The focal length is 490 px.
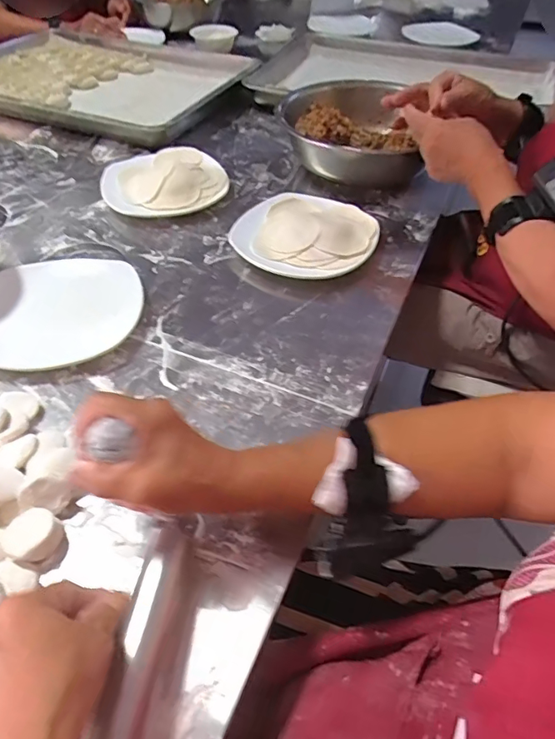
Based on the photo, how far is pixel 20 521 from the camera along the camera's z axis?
38.0 cm

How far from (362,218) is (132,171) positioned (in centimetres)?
36.5

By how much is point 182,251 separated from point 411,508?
448 millimetres

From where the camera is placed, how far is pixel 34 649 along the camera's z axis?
245 mm

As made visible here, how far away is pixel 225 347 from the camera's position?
53.6cm

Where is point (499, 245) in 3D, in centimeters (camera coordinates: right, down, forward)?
(24.8, -13.9, 54.9)

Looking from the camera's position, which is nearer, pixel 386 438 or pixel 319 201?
pixel 386 438

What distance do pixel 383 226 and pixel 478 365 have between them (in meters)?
0.238

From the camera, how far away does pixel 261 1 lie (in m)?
1.664

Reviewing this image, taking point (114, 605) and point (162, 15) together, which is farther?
point (162, 15)

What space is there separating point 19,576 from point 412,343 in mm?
581

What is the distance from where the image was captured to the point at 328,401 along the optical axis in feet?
1.599

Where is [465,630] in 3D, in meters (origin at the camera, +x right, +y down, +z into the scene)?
(0.137, 0.190, 0.359)

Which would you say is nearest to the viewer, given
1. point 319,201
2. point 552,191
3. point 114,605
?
point 114,605

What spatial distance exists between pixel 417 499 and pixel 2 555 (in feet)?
1.015

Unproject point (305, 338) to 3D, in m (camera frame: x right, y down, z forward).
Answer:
(0.031, -0.035, 0.547)

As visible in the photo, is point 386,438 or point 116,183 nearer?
point 386,438

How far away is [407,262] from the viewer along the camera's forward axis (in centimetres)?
64.0

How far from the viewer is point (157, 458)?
317 millimetres

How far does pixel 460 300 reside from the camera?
0.697 metres

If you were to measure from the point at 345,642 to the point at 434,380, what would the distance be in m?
0.421

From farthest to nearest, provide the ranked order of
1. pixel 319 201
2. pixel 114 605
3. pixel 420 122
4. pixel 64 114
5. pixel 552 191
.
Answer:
pixel 64 114 > pixel 319 201 > pixel 420 122 > pixel 552 191 > pixel 114 605

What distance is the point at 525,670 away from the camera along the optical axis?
222 millimetres
